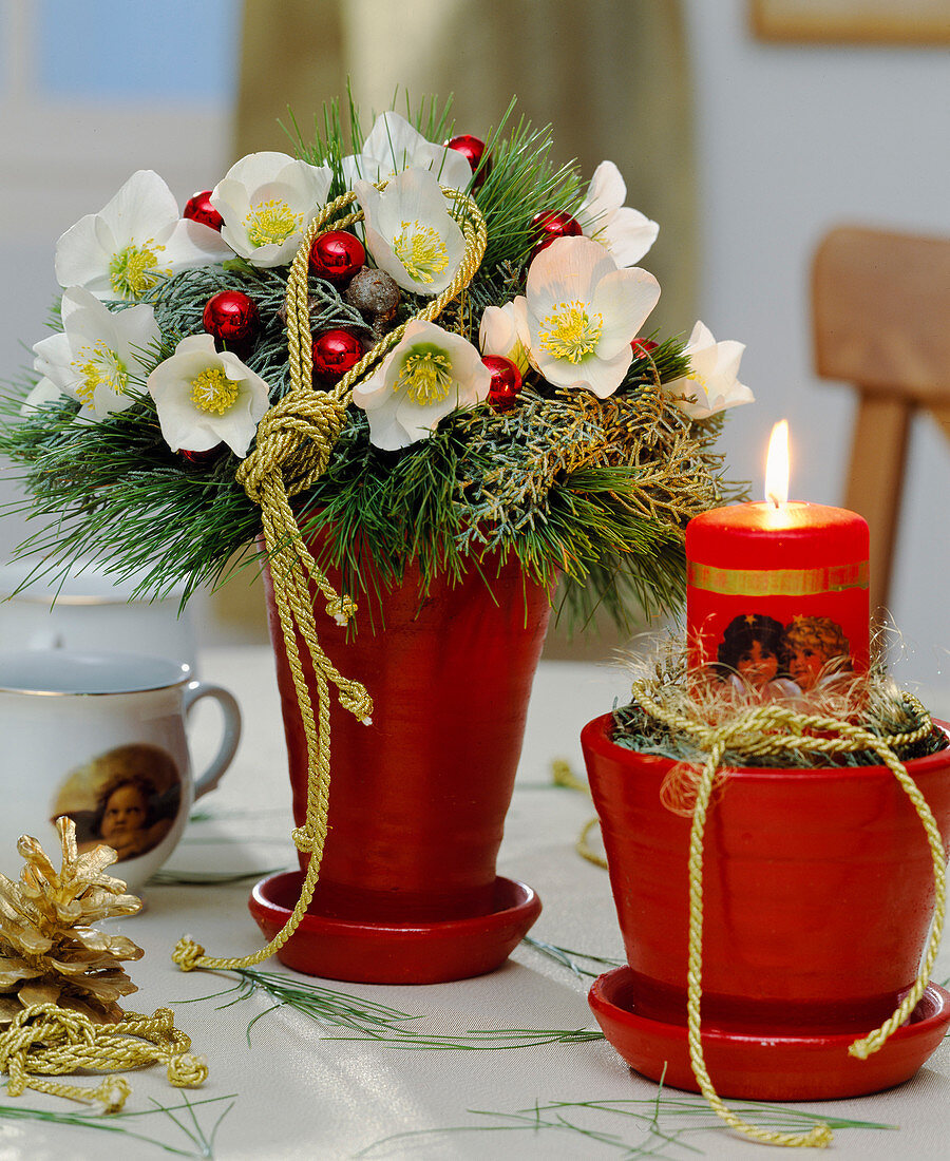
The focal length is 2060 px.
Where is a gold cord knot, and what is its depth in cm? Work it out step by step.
Position in the image: (292, 442)
Opposite edges: (249, 496), (333, 396)
Apparent span = sqrt((333 - 249)^2 + (496 - 396)^2) = 131 px
Real span ≈ 5.2 cm
Distance from the camera = focal length * real span / apparent span = 2060 * 5.2 / 131 = 81.8 cm
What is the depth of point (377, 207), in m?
0.854
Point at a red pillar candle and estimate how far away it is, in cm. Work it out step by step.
Position in the image: (777, 592)
Opposite edges: (688, 522), (866, 664)
Apparent span = sqrt((866 - 688)^2 + (664 - 522)^2) = 228 px
Real span ≈ 8.6 cm
Distance from the camera = focal length * real span / apparent span = 2060 * 8.6 / 228 = 77.7 cm
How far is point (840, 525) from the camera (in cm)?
77.7
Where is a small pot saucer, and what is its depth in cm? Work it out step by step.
Position in the image: (395, 938)
Opposite edges: (261, 929), (520, 938)
Apparent span = sqrt((520 - 261)^2 + (938 - 929)^2) = 259 px
Real span ≈ 11.2 cm
Distance from the camera = focal length * real span / apparent span = 2060 * 11.2 / 259 = 89.1 cm
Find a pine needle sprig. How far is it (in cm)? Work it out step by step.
Position in the image: (377, 1017)
Opposite edges: (182, 1000), (603, 1038)
Apparent span = sqrt((603 - 182)^2 + (1038 - 1000)^2) = 423 px
Real span ≈ 17.2 cm
Distance from the camera = focal length * real span / apparent span = 2060 * 17.2 / 423 = 83.8 cm
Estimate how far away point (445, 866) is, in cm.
89.6
